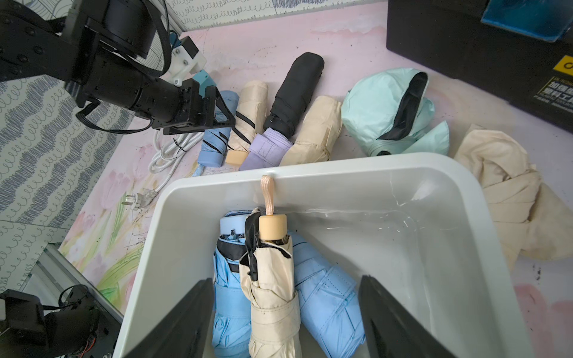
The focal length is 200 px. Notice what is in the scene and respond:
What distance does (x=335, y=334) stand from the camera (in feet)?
0.694

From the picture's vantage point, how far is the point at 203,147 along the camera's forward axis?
0.409 metres

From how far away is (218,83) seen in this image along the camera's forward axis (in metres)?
0.518

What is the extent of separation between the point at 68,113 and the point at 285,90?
59.0 cm

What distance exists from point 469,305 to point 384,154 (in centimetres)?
15.7

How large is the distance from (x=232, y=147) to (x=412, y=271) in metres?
0.328

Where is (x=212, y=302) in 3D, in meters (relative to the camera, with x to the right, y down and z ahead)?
(-0.034, 0.057, 0.096)

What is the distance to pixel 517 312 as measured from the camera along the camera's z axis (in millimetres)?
104

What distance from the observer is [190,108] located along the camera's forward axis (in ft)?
0.975

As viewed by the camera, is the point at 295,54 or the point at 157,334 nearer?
the point at 157,334

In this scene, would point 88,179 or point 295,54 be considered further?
point 88,179

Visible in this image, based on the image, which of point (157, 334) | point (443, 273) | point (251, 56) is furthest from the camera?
point (251, 56)

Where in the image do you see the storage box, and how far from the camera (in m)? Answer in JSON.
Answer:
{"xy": [341, 166], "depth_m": 0.167}

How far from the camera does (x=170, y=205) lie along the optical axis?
9.08 inches

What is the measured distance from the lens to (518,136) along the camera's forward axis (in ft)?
0.832

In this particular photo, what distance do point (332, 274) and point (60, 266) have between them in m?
0.649

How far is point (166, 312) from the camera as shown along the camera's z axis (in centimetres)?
21.8

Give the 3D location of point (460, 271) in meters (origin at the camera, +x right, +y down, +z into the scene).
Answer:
(0.121, 0.062, 0.137)
